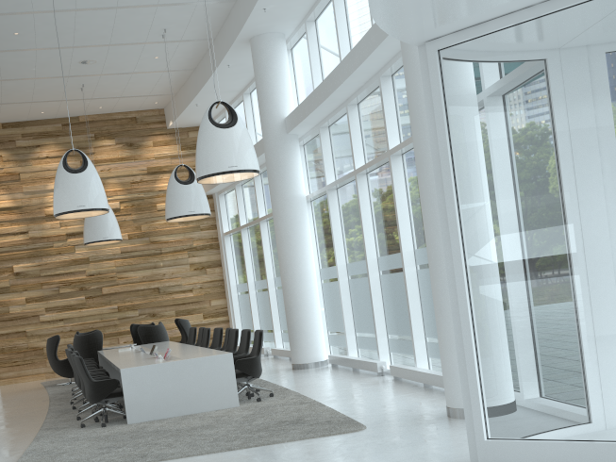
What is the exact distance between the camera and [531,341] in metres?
5.88

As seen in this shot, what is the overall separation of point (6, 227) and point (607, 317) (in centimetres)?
1831

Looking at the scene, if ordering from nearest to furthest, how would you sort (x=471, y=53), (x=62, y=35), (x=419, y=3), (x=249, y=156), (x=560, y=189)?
1. (x=419, y=3)
2. (x=560, y=189)
3. (x=471, y=53)
4. (x=249, y=156)
5. (x=62, y=35)

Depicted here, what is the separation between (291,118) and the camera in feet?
49.7

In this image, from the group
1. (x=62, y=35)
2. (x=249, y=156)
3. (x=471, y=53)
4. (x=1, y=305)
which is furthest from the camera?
(x=1, y=305)

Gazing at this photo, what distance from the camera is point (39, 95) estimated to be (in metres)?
19.4

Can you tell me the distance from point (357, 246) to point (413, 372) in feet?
11.5

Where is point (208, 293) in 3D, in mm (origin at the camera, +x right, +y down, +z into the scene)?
(-2680, 1678, 22277)

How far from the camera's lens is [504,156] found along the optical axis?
5.98 m

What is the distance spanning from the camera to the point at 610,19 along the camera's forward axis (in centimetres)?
555

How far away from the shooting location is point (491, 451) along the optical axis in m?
6.03

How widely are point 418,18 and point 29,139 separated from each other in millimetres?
17695

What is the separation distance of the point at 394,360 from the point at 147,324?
9.02m

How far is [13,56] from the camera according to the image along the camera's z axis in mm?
16342

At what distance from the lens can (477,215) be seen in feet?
20.1

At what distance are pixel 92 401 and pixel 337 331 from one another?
236 inches

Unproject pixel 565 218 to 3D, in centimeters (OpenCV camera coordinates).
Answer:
(170, -8, 573)

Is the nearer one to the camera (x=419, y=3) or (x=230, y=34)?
(x=419, y=3)

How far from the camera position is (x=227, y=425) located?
30.9 feet

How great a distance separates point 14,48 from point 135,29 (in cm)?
234

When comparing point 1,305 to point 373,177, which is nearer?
point 373,177

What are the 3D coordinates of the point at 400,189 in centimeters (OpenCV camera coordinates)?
(126, -57, 1175)

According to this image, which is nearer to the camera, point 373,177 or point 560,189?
point 560,189
